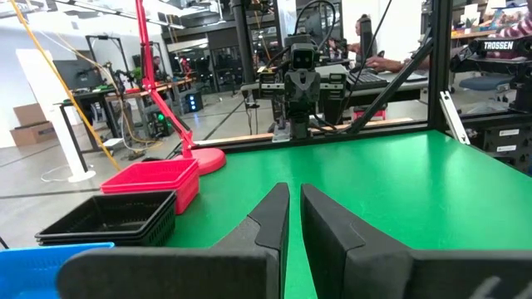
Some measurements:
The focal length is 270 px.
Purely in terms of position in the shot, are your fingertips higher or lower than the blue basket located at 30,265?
The fingertips are higher in the shot.
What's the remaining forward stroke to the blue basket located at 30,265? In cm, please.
15.6cm forward.
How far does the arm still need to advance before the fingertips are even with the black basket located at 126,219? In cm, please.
About 29.6cm along the axis.
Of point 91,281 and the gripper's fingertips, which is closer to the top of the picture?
The gripper's fingertips are closer to the top edge than point 91,281.
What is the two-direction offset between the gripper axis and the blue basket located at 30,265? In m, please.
Go 0.295m left and 0.181m down.
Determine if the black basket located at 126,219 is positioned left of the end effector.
yes
